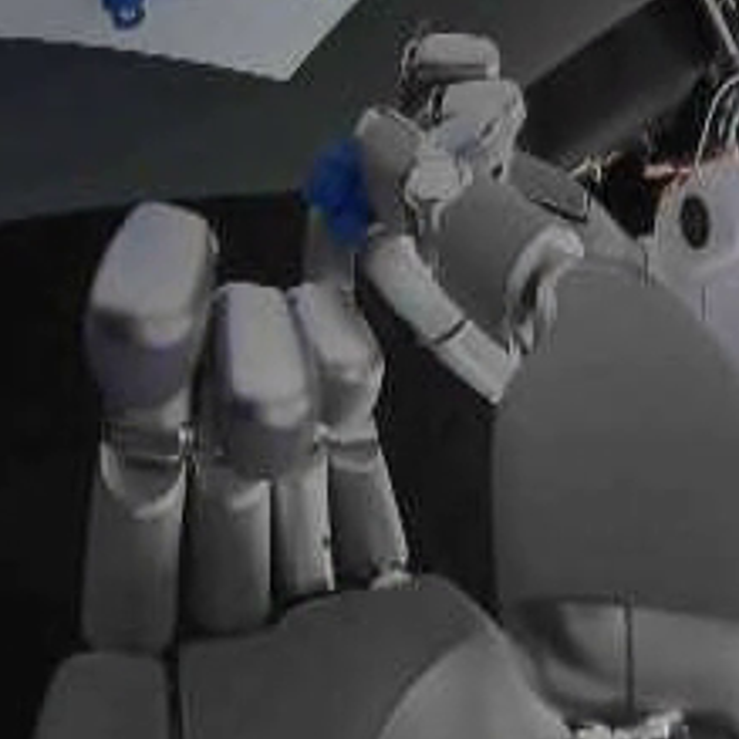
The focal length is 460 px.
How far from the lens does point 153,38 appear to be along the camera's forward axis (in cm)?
21.1

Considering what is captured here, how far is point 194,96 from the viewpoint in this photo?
0.285m

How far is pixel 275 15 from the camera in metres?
0.247

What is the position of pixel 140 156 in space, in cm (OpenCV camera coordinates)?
(-17.9, -12.7, 31.1)

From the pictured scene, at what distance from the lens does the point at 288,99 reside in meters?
0.356

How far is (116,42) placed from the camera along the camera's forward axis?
0.647 feet

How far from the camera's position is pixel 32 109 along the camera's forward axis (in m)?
0.202

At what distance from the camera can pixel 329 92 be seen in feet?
1.250

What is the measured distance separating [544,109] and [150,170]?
1.317 m

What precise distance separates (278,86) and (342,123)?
0.445ft

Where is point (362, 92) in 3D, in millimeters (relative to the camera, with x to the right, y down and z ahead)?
(-9, -216, 412)

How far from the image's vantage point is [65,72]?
196mm

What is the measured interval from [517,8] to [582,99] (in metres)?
1.071

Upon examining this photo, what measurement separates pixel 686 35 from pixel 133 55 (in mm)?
1478

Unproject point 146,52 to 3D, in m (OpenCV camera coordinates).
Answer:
(-0.130, -0.141, 0.218)

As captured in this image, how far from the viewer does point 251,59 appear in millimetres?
274

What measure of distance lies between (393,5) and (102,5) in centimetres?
21.3
